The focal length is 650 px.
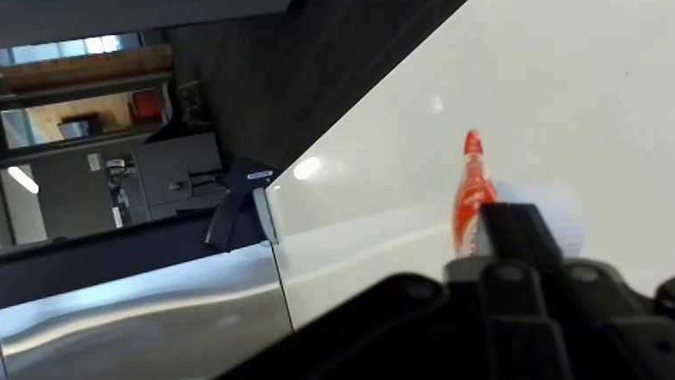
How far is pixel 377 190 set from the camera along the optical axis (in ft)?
1.966

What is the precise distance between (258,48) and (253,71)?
0.229 meters

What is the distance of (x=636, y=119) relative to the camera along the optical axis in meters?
0.275

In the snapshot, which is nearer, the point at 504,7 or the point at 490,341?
the point at 490,341

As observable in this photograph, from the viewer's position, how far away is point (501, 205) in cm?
16.1

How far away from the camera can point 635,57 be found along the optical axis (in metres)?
0.268

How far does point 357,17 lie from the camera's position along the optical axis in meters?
2.223

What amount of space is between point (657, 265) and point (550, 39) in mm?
123

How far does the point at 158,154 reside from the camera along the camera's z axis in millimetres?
5132

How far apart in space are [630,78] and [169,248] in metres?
0.818

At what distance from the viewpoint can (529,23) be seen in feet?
1.092

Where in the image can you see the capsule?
[470,208]

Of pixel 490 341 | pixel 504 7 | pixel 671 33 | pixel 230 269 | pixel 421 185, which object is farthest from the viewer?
pixel 230 269

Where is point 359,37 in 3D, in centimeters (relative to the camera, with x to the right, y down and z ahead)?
(7.9, -53.0, 224.2)

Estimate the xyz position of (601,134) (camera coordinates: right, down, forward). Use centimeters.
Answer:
(12.5, -2.6, 29.9)

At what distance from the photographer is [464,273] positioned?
13.6cm

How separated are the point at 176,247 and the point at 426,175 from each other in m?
0.592
